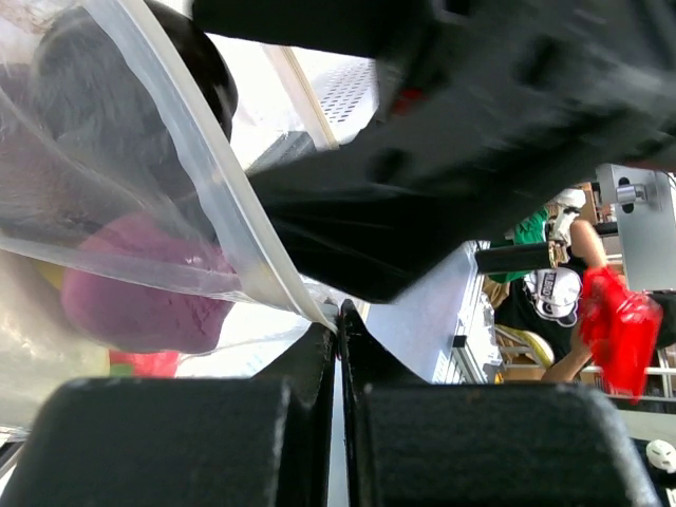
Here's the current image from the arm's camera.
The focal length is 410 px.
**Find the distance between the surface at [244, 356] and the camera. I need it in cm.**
Estimated at 39.3 centimeters.

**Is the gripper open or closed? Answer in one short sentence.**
The gripper is closed, with its tips pinching the edge of the bag.

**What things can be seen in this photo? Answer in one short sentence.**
A clear plastic bag with dark and purple items inside, black gripper fingers, a large black robot part, and a person with something red on the right.

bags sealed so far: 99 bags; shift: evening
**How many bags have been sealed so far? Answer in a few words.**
99 bags

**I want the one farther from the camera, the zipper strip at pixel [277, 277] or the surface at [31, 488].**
The zipper strip at pixel [277, 277], by depth.

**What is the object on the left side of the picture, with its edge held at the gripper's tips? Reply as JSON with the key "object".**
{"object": "clear plastic bag"}

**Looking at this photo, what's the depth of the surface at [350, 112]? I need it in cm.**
Roughly 43.5 centimeters from the viewpoint.

